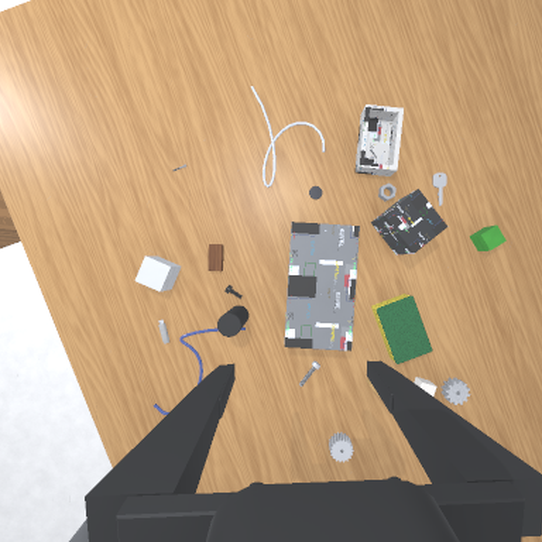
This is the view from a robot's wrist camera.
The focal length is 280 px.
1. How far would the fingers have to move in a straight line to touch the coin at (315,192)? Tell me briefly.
Something like 393 millimetres.
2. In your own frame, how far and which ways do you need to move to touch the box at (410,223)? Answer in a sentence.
The fingertips need to go 184 millimetres right, 101 millimetres up and 272 millimetres forward.
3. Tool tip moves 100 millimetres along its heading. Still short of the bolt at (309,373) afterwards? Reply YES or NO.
YES
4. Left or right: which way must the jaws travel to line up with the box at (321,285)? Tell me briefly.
From what I can see, right.
